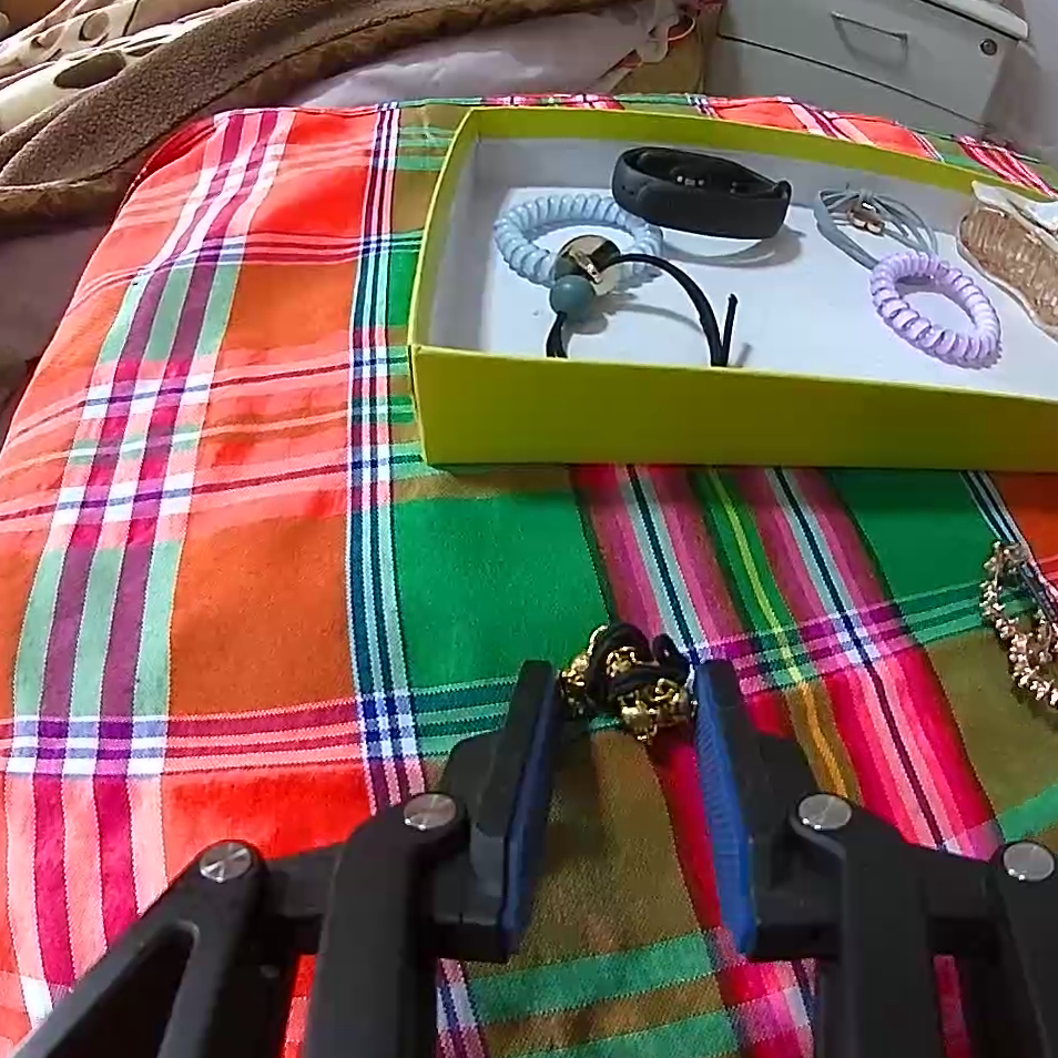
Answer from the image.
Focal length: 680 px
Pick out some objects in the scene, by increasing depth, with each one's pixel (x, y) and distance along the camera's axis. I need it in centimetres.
- black elastic hair tie: [571, 295], 18.2 cm
- black wristband: [685, 191], 20.1 cm
- light blue coil hair tie: [514, 229], 20.3 cm
- purple coil hair tie: [980, 347], 20.3 cm

